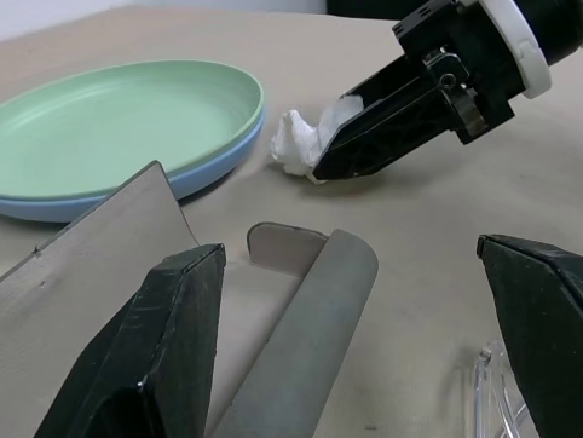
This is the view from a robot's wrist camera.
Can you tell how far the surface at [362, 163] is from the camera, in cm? The depth is 23.4 cm.
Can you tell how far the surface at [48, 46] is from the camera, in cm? The depth is 59.6 cm.
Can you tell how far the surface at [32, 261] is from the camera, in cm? The depth is 15.4 cm.
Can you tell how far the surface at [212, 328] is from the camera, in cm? The depth is 9.7 cm.
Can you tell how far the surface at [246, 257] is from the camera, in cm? The depth is 22.3 cm.
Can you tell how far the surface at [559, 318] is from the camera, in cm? The depth is 7.2 cm.
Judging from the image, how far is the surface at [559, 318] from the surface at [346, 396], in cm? Close to 10.3 cm.
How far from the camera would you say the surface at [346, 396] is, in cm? Estimated at 16.2 cm.
